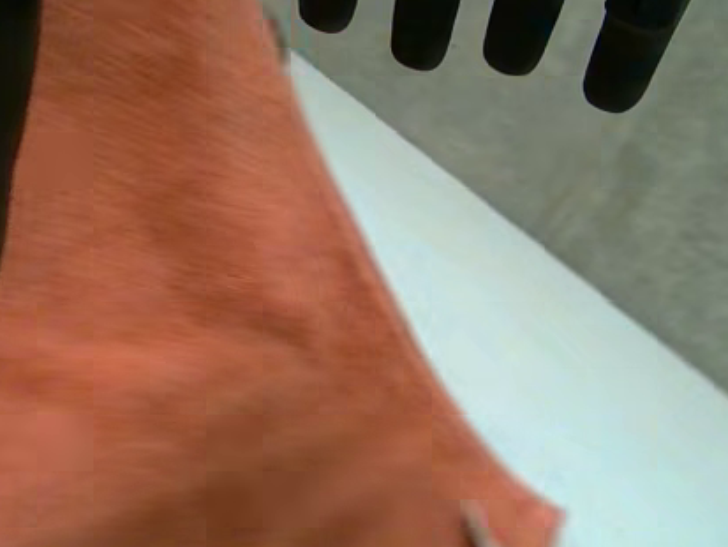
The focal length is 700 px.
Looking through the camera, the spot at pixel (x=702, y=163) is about 0.597 meters away.
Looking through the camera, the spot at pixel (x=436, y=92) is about 0.733 meters away.
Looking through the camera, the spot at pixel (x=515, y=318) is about 0.532 meters away.
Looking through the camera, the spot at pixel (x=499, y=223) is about 0.680 meters away.
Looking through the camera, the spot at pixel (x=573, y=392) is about 0.478 meters away.
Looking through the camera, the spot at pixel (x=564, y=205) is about 0.671 meters away.
